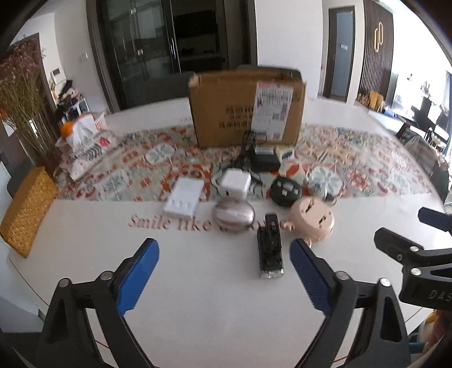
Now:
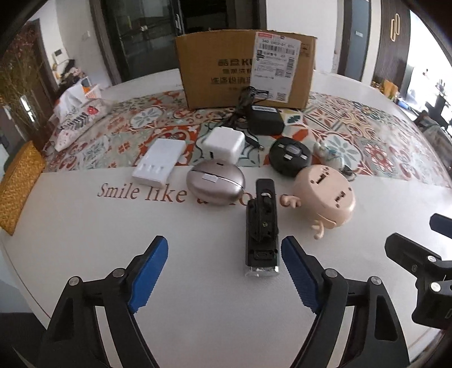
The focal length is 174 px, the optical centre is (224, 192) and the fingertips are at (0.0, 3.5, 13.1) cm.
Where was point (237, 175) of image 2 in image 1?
[249, 209]
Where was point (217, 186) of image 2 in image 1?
[236, 219]
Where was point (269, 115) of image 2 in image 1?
[268, 157]
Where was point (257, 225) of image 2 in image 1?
[268, 243]
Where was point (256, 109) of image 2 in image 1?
[258, 153]
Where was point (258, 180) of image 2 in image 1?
[266, 214]
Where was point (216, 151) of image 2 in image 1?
[231, 191]
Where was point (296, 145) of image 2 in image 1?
[290, 182]
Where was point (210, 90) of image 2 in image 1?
[218, 133]
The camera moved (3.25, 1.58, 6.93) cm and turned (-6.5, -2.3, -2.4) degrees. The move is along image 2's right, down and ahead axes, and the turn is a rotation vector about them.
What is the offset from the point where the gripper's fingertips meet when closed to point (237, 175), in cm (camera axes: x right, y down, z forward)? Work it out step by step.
Same point in image 1: (249, 209)
Lens distortion: small
Corrected for the turn = (249, 209) rotated by (6.5, 2.3, 2.4) degrees = (256, 190)
Shift in x = 256 − 237 = 19 px
Pixels from centre = 256 − 224 = 32 px
Depth = (focal length × move right − pixels from centre × move ahead) / shift = (174 × 3.25 − 32 × 6.93) / 19 = (565.5 − 221.76) / 19 = 343.74 / 19 = 18.1 cm
Right of the camera = (x − centre x) × depth / focal length = (237 − 224) × 18.1 / 174 = 1.4 cm
Down from the camera = (y − centre y) × depth / focal length = (175 − 192) × 18.1 / 174 = -1.8 cm
Offset = (right, down, depth) − fingertips = (1.4, -1.8, 18.1) − (0.0, 3.5, 13.1) = (1.4, -5.3, 5.0) cm
If I closed now, would that point be between the fingertips? no
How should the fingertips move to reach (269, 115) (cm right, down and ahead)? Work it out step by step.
Same point in image 1: (268, 157)
Lens distortion: too large to triangulate
Estimated depth ≈ 23.2 cm
Right of the camera ≈ 6.8 cm
Down from the camera ≈ -11.4 cm
Offset = (right, down, depth) − fingertips = (6.8, -11.4, 23.2) − (0.0, 3.5, 13.1) = (6.8, -14.9, 10.1) cm
If I closed now, would that point be between the fingertips? no
